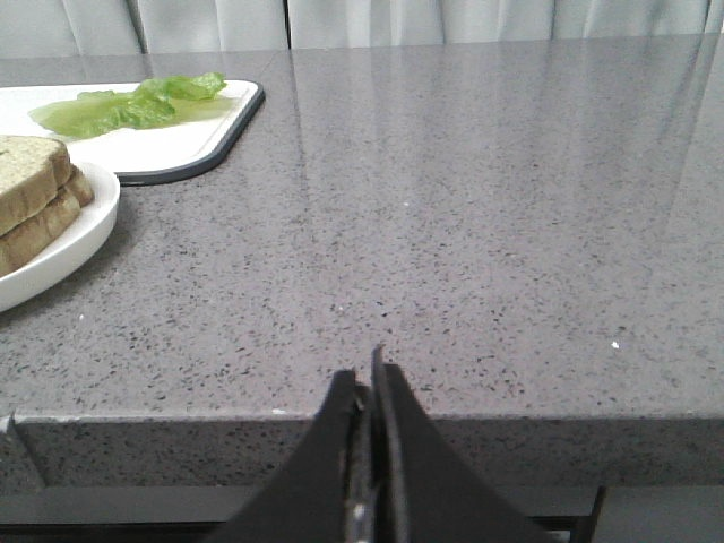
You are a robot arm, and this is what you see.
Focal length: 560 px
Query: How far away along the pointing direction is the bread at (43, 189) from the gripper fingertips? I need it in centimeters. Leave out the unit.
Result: 18.6
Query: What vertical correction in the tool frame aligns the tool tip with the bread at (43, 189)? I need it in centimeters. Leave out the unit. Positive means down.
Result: -0.2
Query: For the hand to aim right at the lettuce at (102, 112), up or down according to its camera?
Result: up
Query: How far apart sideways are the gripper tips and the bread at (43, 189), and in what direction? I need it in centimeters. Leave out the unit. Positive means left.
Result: 16.8
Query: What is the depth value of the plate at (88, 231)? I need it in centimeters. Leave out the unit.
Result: 27.1
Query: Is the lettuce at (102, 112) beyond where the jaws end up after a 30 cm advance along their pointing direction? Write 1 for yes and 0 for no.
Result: 1
